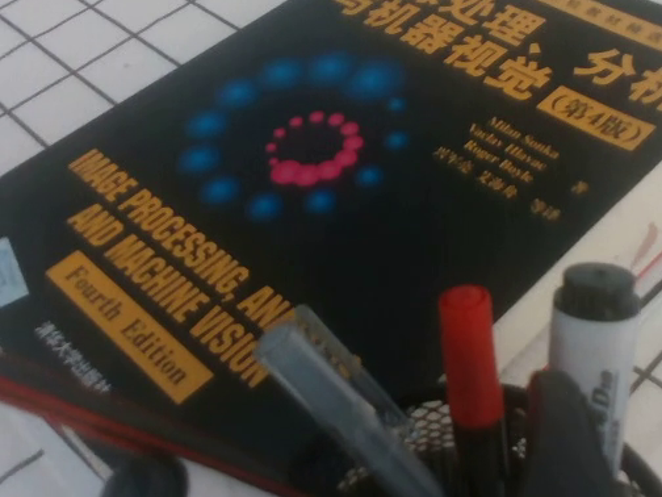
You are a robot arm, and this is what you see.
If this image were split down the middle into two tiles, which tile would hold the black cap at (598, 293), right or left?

right

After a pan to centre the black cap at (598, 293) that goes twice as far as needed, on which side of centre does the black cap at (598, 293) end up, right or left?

left

